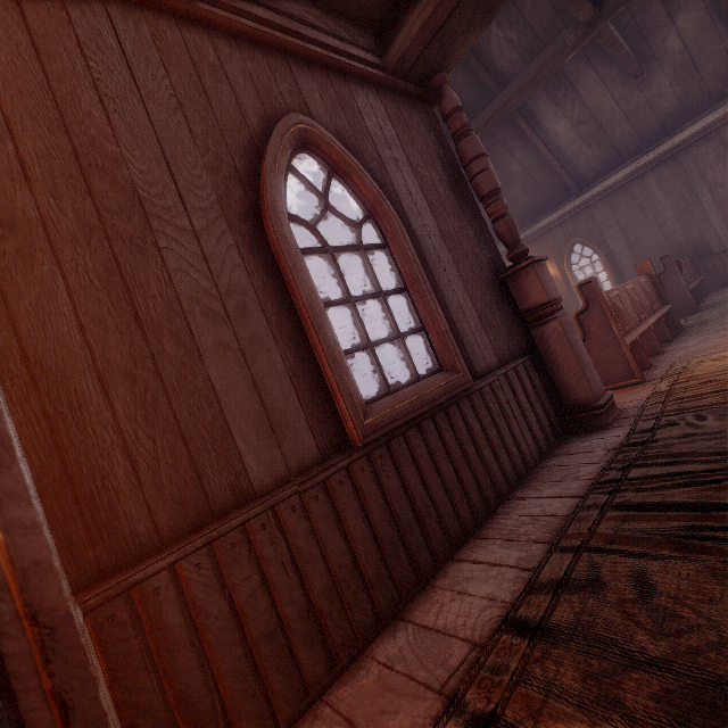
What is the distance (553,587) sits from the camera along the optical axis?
5.16ft

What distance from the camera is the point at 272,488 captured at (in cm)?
174

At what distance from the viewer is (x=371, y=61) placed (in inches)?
132

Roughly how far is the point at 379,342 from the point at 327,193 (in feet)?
3.74

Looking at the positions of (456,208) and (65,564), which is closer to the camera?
(65,564)

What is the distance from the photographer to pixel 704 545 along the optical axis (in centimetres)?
145

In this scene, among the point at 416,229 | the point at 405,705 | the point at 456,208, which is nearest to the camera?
the point at 405,705

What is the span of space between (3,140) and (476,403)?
2.96 meters

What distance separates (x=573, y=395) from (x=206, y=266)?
327cm

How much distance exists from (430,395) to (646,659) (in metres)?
1.57

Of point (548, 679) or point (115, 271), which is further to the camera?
point (115, 271)

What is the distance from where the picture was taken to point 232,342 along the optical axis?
1.85 meters

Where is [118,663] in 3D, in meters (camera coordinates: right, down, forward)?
(-0.83, 1.01, 1.23)

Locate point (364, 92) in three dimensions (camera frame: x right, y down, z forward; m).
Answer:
(0.01, -2.46, 3.29)

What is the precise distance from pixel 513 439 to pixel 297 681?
2173 millimetres

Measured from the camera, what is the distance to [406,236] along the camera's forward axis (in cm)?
286

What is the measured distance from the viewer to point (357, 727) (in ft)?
4.40

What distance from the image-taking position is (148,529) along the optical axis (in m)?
1.42

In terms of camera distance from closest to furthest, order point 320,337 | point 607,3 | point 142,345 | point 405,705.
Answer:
point 405,705, point 142,345, point 320,337, point 607,3

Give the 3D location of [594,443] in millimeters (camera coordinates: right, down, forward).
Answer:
(1905, 654, 3010)

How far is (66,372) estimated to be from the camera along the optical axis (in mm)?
1416

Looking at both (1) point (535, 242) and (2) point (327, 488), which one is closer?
(2) point (327, 488)

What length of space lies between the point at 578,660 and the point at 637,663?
17 centimetres
